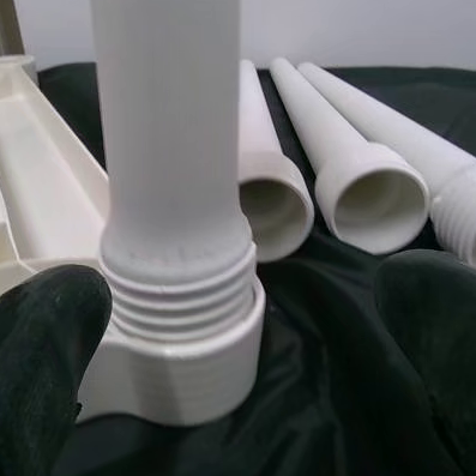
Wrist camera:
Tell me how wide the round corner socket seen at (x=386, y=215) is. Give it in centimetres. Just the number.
5.9
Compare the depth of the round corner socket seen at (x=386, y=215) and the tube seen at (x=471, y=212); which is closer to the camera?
tube
